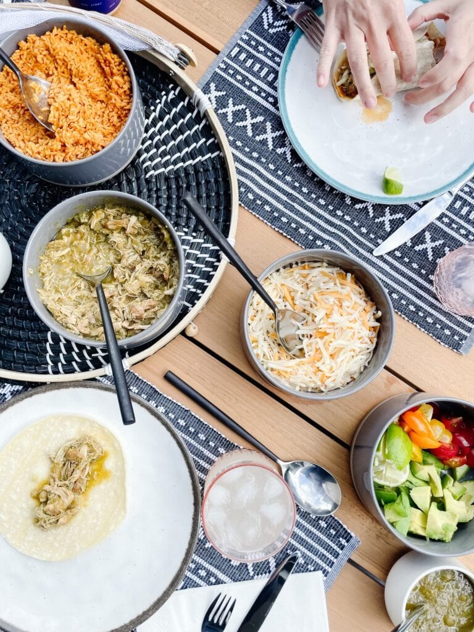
Question: narrower than 3.5 cm, the glass of ice water seen at <247, 507>?
Options: No | Yes
Answer: No

Question: How far does the metal serving spoon seen at <293, 472> extend at its longest?
Options: 91.4 cm | 43.8 cm | 10.1 cm | 21.0 cm
Answer: 21.0 cm

Question: Tell me the distance from the viewpoint to the glass of ice water seen at <247, 507>.
Options: 36.5 cm | 19.6 cm | 68.2 cm | 10.5 cm
Answer: 68.2 cm

Question: How far do you reckon the lime wedge seen at <398, 446> is from the metal serving spoon seen at <293, 472>?
Options: 5.1 cm | 10.7 cm | 22.6 cm | 47.4 cm
Answer: 10.7 cm

